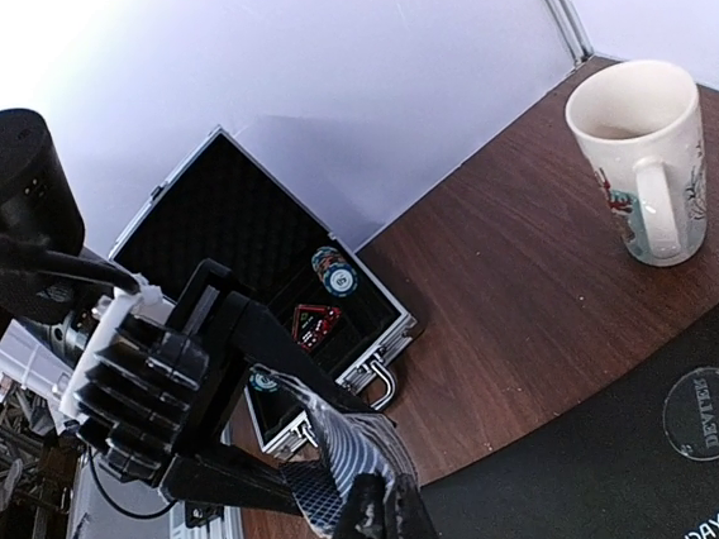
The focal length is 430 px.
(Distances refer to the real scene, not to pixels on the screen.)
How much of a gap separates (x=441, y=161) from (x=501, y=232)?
21.5 centimetres

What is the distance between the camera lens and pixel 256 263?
0.543 m

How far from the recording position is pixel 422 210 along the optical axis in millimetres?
530

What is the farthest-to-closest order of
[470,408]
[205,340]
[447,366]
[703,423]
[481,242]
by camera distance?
[481,242]
[447,366]
[470,408]
[703,423]
[205,340]

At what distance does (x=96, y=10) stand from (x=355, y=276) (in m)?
0.452

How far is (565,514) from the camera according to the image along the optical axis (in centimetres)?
22.6

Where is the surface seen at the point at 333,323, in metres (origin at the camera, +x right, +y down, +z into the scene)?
(-0.029, 0.061, 0.482)

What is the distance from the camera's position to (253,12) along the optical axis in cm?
43.4

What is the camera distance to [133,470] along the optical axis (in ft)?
0.265

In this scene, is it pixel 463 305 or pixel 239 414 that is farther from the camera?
pixel 239 414

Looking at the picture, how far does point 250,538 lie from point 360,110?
52.5 cm

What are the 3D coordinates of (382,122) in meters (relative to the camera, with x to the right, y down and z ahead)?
(0.030, -0.196, 0.550)

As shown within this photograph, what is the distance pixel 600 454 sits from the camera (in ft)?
0.769

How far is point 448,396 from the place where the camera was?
349 millimetres

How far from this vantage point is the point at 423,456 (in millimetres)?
329

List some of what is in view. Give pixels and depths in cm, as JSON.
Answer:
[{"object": "white patterned mug", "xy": [644, 163], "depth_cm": 20.4}, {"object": "top card", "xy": [347, 448], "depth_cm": 12.2}]

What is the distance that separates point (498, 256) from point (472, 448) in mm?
189
